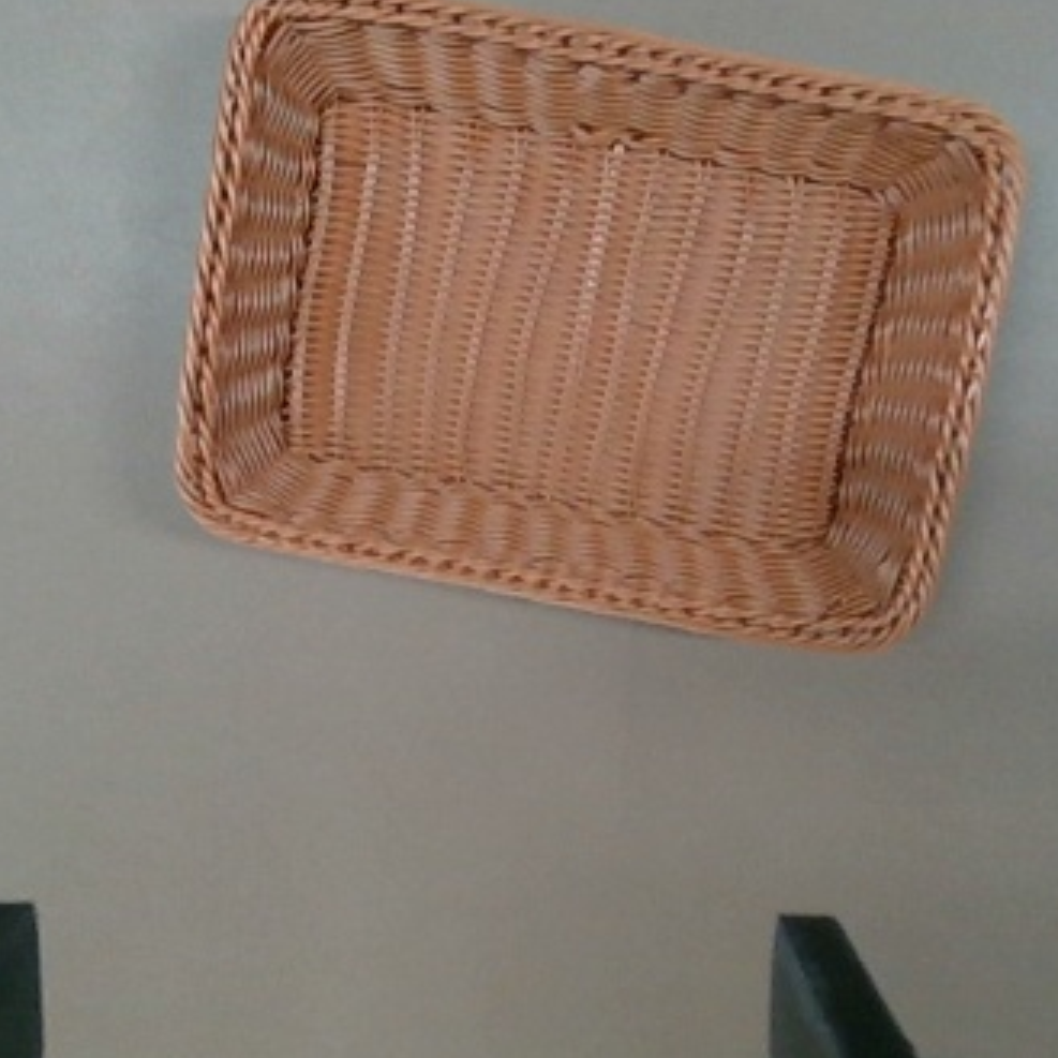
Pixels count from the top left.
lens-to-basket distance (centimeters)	60.1
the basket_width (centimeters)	34.1
